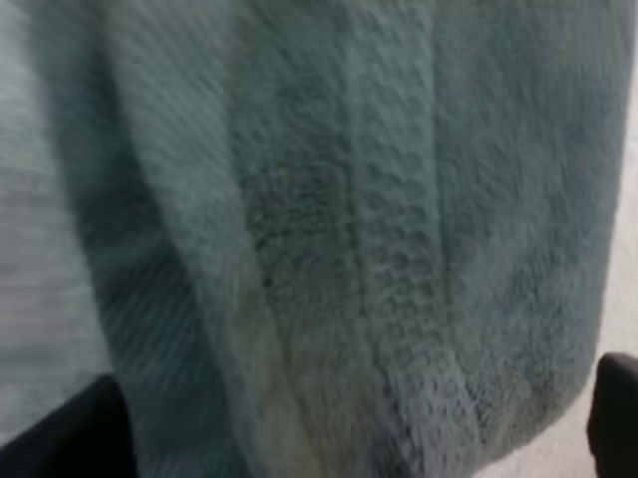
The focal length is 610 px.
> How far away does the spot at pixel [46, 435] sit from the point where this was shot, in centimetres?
~7.0 centimetres
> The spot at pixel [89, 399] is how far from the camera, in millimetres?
~77 millimetres
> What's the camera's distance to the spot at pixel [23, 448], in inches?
~2.6 inches
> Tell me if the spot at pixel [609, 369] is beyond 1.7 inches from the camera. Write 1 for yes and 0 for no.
1
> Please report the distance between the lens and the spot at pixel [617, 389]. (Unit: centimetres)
~8.5 centimetres
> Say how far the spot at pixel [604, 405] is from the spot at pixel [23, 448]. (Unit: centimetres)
~7.6 centimetres
